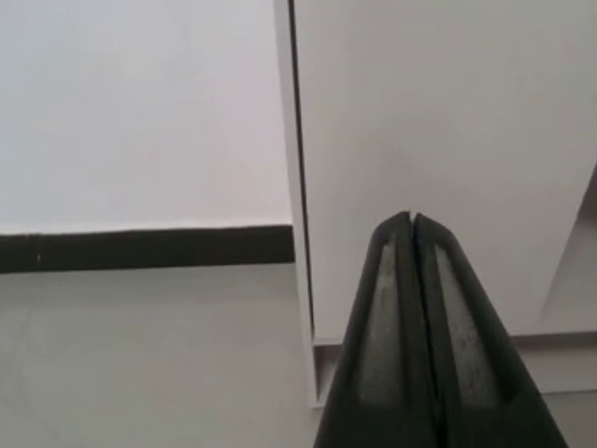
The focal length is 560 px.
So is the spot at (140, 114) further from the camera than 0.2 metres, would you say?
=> Yes.
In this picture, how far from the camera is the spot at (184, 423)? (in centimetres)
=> 55.3 centimetres.
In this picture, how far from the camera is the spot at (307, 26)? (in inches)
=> 11.5 inches.
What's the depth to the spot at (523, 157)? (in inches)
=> 13.5 inches.
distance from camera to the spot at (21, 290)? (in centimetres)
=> 67.7 centimetres.
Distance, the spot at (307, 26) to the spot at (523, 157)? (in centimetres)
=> 15.8 centimetres.
